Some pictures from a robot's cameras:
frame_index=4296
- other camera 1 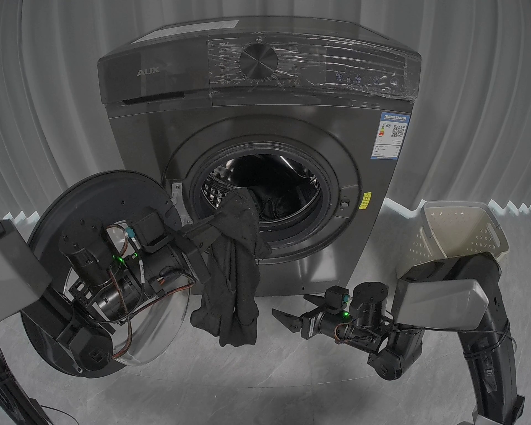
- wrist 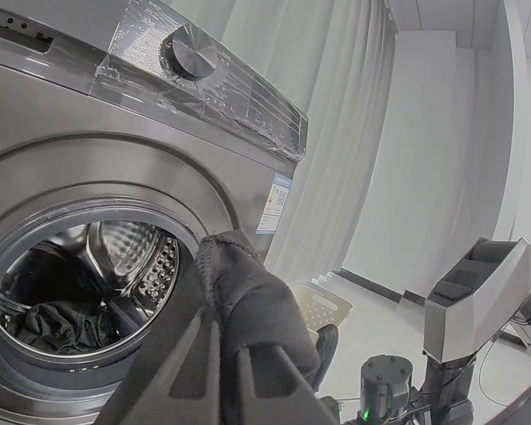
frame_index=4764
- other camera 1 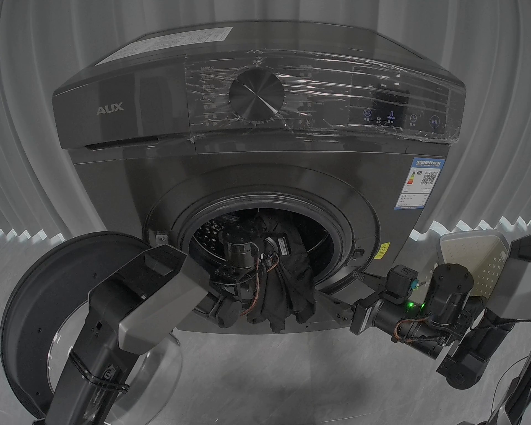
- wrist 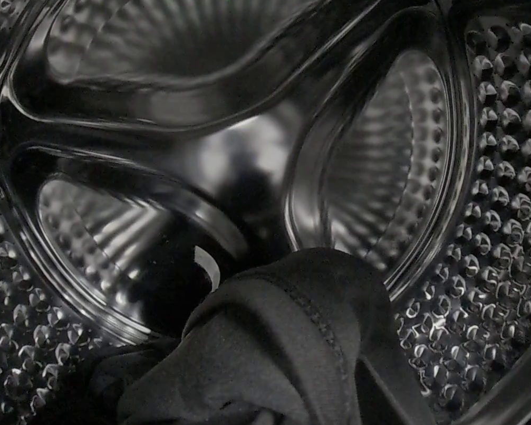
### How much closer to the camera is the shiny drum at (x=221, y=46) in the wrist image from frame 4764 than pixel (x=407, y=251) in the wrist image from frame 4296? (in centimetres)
208.2

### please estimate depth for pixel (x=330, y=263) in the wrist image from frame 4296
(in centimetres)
223.8

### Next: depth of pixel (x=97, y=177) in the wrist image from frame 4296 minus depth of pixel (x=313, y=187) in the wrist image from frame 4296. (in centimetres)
-127.0

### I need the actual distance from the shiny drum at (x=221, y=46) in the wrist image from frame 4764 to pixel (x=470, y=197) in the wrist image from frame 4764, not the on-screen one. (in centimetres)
30.7

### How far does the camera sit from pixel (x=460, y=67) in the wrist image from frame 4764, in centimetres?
22.9

